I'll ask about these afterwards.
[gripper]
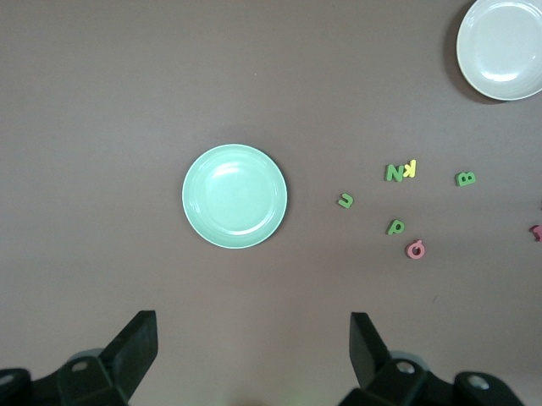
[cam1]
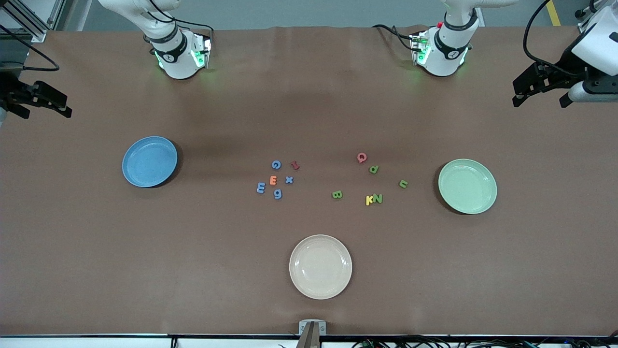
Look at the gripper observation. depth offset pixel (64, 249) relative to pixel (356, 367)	53cm.
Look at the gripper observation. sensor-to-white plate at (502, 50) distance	60cm.
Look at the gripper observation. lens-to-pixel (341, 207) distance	64cm.
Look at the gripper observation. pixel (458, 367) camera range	68cm.
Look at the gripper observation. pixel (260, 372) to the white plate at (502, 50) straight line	79cm.
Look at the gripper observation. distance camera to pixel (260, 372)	69cm.
